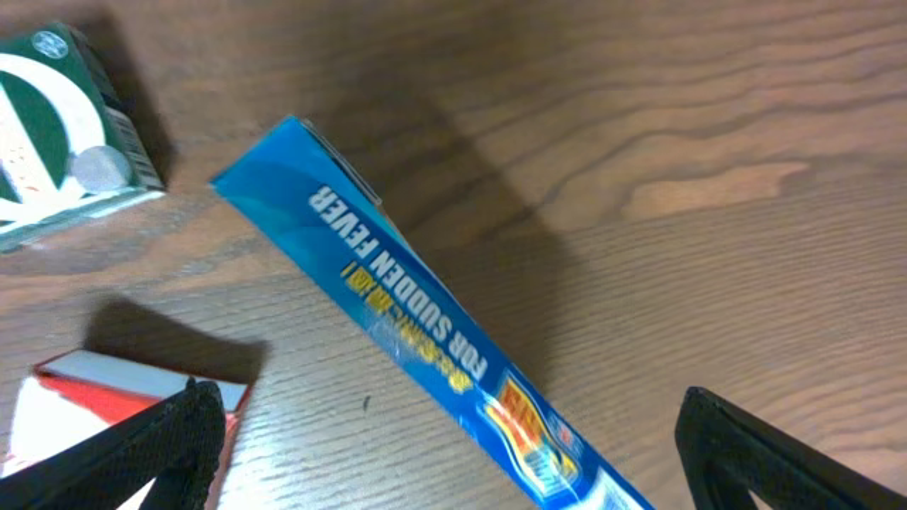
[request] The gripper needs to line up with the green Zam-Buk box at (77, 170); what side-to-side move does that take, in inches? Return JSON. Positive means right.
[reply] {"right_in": -5.3}
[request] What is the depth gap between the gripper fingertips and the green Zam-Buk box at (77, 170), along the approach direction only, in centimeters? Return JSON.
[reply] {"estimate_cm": 8.8}
